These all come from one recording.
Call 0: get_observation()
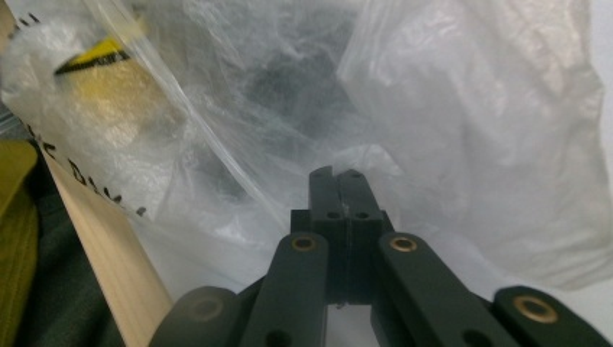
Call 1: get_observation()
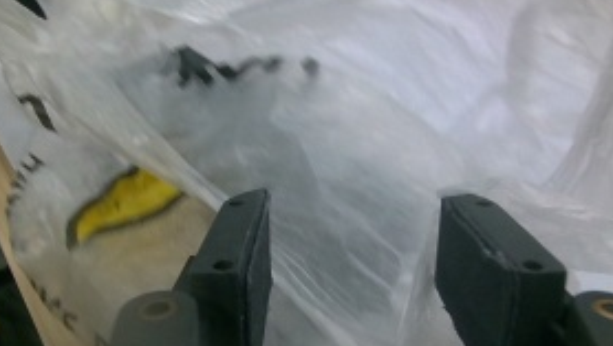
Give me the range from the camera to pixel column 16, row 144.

341 millimeters

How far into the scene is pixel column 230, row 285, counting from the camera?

71 millimeters

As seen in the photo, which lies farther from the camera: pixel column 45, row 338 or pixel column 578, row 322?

Pixel column 45, row 338

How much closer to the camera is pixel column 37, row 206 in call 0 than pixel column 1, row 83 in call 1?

167 millimeters

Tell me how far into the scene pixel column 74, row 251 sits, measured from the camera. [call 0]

222 millimeters

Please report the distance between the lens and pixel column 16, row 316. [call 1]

334 millimeters

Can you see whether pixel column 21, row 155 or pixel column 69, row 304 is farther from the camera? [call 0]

Pixel column 21, row 155

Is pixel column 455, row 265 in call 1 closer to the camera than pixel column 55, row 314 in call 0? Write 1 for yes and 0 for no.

1

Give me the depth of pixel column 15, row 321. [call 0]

189 millimeters

